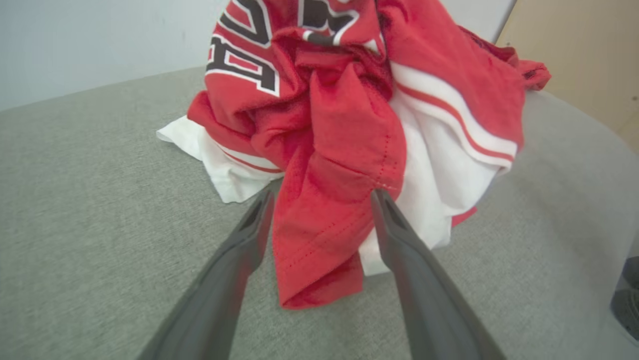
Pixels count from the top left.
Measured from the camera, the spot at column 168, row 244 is 5 in away.
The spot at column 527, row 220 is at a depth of 7 in.
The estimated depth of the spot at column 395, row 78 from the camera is 4 in.
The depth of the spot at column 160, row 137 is 7 in.
